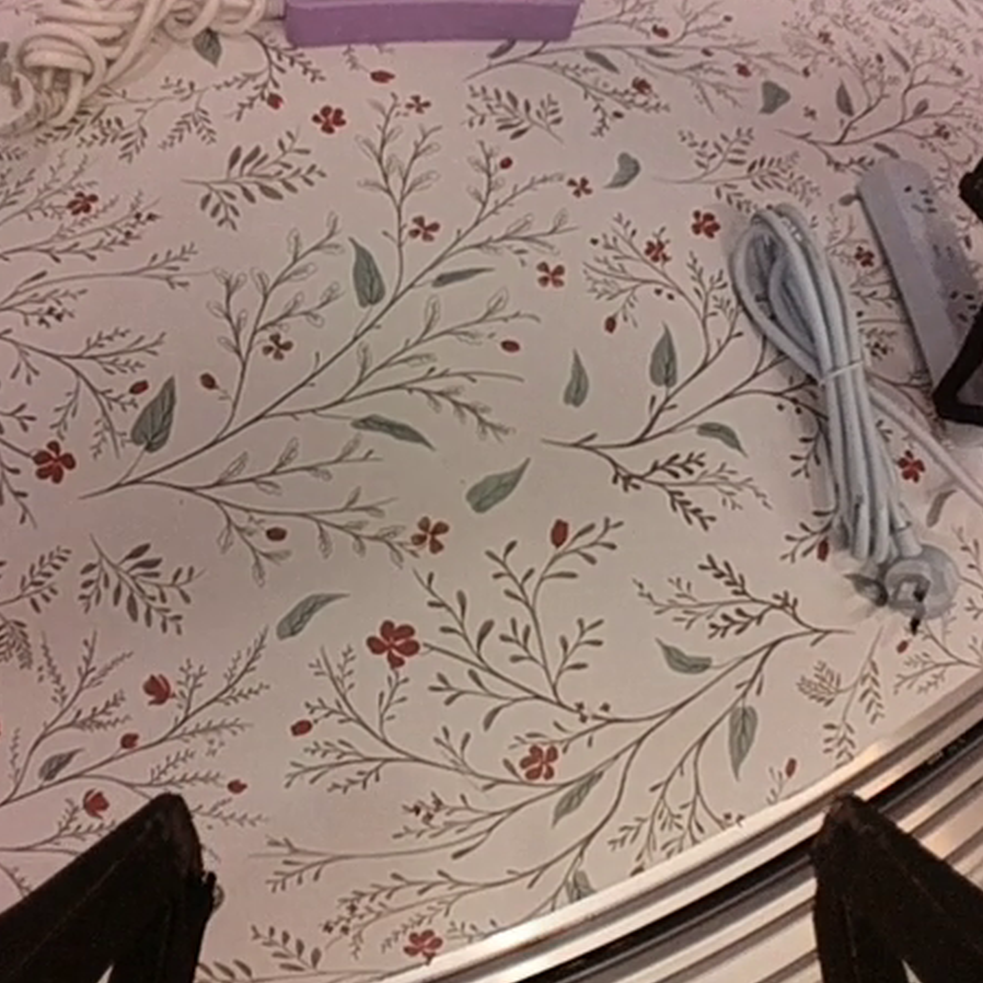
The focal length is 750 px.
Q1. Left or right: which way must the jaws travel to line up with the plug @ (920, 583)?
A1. right

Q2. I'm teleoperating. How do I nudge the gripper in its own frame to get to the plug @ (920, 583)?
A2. 19.4 centimetres right, 9.4 centimetres down and 19.8 centimetres forward.

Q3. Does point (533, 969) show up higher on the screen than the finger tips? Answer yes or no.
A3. No.

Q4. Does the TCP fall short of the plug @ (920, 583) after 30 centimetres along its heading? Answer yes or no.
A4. No.

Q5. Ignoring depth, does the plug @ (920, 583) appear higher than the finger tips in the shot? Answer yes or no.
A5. Yes.

